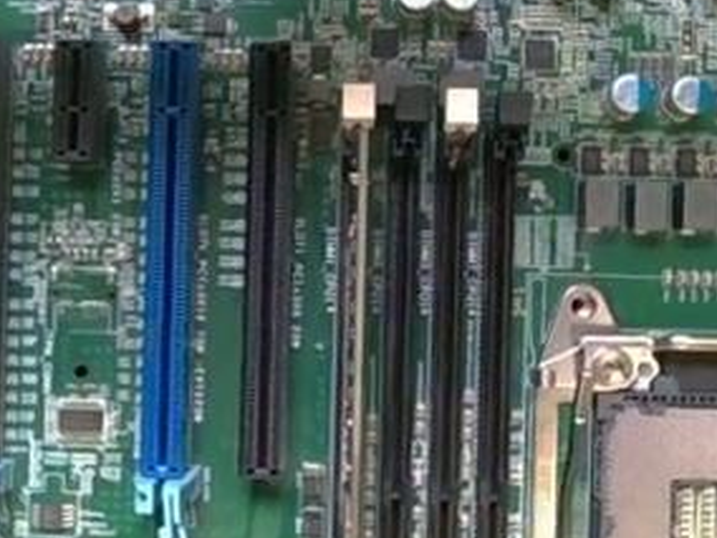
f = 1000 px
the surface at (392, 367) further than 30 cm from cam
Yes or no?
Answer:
No
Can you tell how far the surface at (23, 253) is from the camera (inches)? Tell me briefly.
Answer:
The surface at (23, 253) sits 8.3 in from the camera.
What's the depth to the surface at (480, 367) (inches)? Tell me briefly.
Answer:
In this image, the depth of the surface at (480, 367) is roughly 8.4 in.
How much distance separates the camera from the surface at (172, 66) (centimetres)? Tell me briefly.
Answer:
The distance from the camera to the surface at (172, 66) is 20.5 cm.
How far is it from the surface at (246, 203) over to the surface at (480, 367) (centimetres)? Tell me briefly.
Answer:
The 3D distance between the surface at (246, 203) and the surface at (480, 367) comes to 6.1 cm.
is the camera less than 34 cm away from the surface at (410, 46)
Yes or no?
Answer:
Yes
